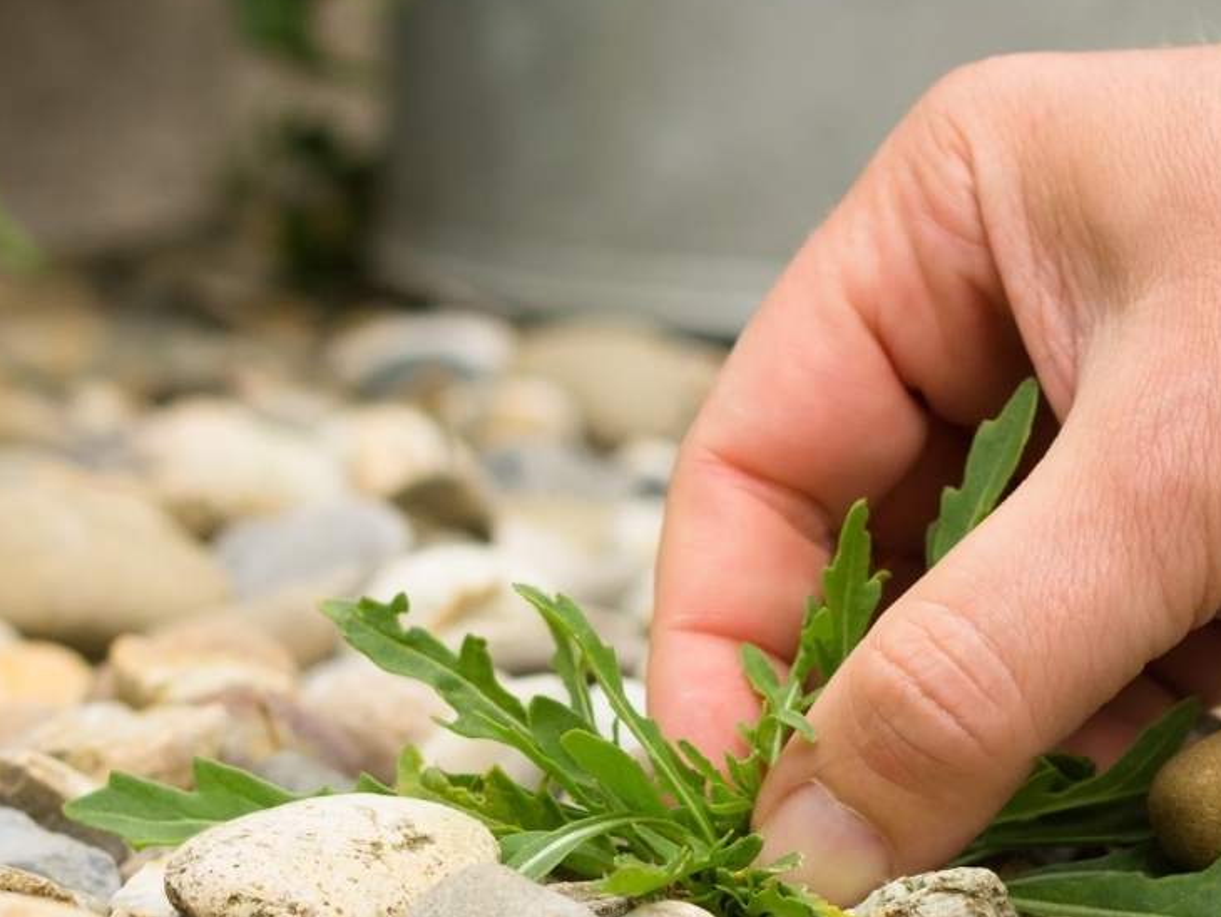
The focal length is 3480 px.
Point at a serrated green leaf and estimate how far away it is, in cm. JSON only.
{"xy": [173, 805], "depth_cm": 44.5}
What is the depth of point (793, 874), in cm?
43.2
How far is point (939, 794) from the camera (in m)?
0.43
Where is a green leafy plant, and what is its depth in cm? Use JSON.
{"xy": [703, 799], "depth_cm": 44.4}
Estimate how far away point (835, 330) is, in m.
0.49
